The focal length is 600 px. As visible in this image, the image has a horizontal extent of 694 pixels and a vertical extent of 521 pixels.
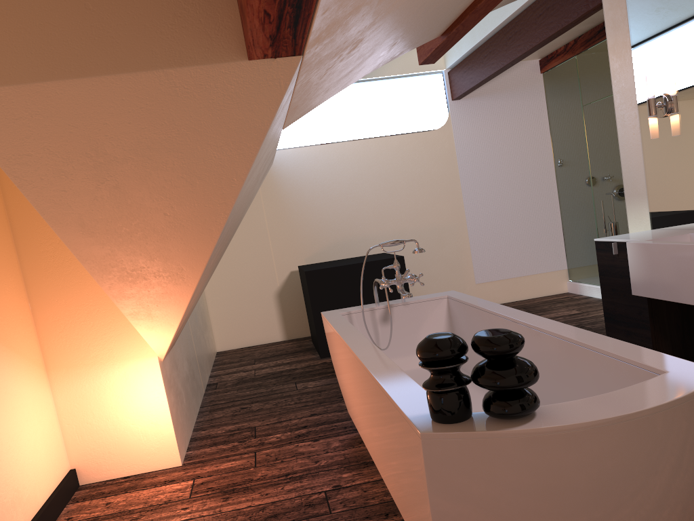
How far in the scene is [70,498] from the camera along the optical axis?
2980mm

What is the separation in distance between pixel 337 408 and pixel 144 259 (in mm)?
1960

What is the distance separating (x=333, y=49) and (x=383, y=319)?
190 centimetres

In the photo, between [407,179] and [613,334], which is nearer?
[613,334]

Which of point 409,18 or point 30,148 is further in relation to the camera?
point 409,18

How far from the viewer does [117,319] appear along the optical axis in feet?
9.98

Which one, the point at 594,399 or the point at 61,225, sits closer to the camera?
the point at 594,399

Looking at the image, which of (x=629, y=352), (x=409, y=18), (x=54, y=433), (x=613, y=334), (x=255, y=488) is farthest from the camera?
(x=613, y=334)

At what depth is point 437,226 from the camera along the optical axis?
250 inches

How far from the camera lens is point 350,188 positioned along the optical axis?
20.3 ft

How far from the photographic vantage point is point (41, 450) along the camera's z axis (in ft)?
9.19

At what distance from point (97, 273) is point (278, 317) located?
13.3ft

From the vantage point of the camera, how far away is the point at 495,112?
20.8 ft

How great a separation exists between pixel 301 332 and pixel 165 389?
3157mm

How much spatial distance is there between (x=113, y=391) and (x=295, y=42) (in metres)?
2.34

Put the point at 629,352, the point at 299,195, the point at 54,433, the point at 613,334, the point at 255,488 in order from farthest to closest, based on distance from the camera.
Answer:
the point at 299,195, the point at 613,334, the point at 54,433, the point at 255,488, the point at 629,352

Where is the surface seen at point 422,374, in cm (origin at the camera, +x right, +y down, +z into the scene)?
(40, 48, 320)

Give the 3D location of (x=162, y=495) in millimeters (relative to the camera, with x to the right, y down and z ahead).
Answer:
(-880, 1005, 2862)

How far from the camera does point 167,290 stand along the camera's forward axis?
2404 millimetres

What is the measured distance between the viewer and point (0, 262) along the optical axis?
273 centimetres

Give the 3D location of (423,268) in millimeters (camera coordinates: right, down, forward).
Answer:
(816, -165, 6372)

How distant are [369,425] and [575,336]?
847 mm

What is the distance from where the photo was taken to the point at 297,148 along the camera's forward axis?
19.9ft
